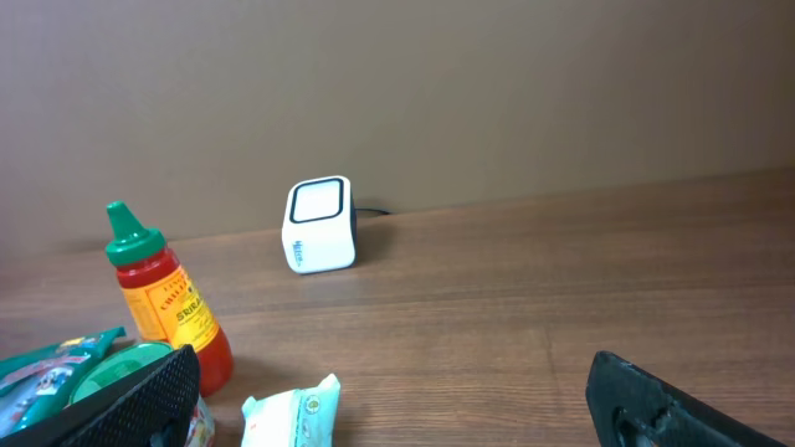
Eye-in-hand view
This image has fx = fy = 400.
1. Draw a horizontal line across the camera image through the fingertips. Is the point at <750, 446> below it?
Yes.
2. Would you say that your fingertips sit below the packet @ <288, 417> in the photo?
No.
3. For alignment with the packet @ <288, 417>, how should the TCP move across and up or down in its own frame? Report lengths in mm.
Left 71mm; down 161mm.
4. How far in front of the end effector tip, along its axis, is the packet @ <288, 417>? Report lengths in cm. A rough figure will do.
12cm.
